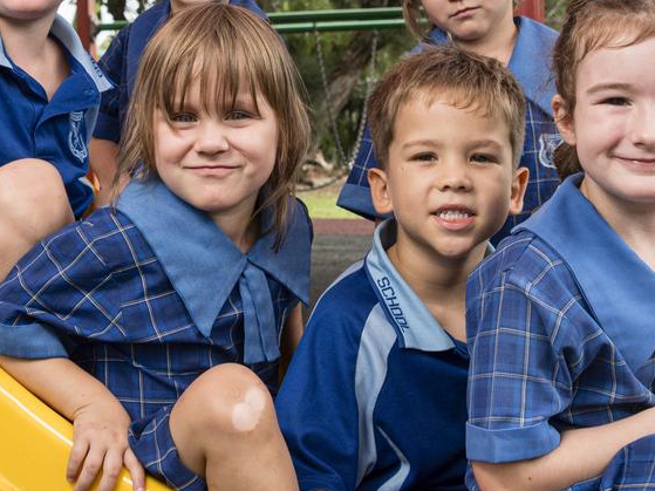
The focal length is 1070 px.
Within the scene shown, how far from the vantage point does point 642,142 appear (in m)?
0.98

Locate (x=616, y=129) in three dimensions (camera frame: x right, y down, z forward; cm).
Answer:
(27, -11, 99)

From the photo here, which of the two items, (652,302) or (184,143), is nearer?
(652,302)

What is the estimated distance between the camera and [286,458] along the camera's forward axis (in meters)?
1.05

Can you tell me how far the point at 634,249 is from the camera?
3.42ft

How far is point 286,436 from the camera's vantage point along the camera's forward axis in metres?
1.12

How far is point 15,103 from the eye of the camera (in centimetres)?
144

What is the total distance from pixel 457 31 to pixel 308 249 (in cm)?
46

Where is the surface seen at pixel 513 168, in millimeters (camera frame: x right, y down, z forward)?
(214, -89, 1210)

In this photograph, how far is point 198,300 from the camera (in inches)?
47.0

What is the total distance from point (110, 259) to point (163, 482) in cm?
24

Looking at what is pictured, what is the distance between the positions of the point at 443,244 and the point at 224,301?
258 millimetres

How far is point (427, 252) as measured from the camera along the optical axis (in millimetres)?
1174

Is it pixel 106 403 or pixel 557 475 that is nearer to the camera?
pixel 557 475

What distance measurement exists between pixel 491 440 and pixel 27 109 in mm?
820

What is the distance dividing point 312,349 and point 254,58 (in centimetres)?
34

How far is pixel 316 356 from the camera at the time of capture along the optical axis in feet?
3.74

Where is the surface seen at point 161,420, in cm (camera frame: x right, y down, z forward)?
(-16, 17, 111)

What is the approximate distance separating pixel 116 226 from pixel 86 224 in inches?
1.2

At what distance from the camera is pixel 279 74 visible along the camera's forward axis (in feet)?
4.12
